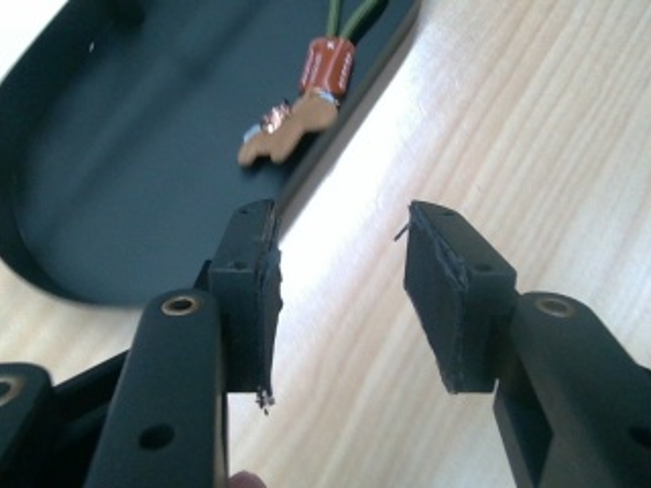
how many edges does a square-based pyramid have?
A square-based pyramid has eight edges.
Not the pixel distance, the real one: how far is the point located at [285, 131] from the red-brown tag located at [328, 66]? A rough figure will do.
46 mm
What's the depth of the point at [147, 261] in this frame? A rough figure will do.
230 mm
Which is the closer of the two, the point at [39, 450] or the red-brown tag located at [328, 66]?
the point at [39, 450]
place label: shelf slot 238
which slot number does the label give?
The label gives slot 238.
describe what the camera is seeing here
Two black gripper fingers are open above a light wood-grain surface, with a dark tray at the upper left that has a small red-brown and tan item on a green cord in it.
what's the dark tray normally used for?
Holding or carrying small items.
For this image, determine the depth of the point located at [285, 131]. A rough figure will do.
223 mm
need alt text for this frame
A black gripper over a pale wood-grain surface, beside a dark tray holding a small red-brown and tan object with a green cord.
